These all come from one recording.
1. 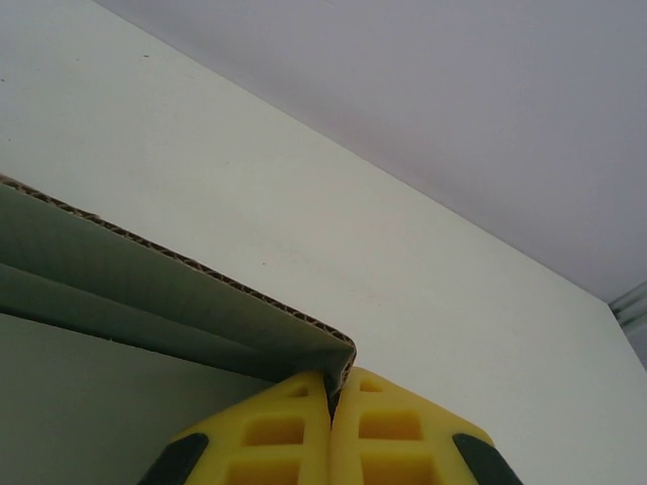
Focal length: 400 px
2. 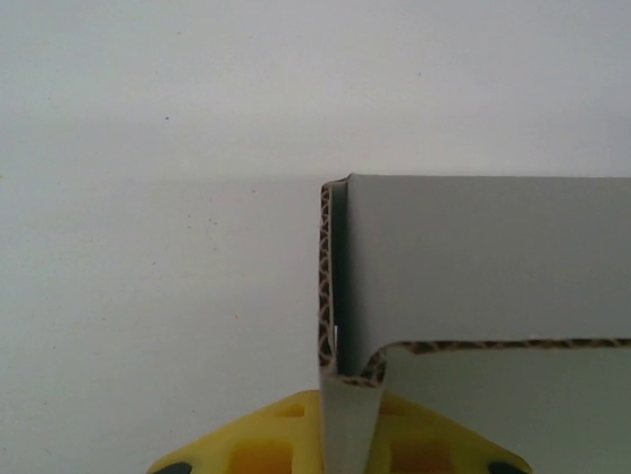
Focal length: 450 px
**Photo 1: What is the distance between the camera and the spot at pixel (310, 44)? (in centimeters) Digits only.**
44.6

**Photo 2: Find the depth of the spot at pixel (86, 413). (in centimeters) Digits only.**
16.0

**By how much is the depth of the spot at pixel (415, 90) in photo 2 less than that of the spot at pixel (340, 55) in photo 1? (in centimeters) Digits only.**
15.6

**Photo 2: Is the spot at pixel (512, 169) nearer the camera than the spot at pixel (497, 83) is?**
Yes

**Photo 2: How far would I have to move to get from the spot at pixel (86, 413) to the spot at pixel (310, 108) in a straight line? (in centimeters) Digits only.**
19.2

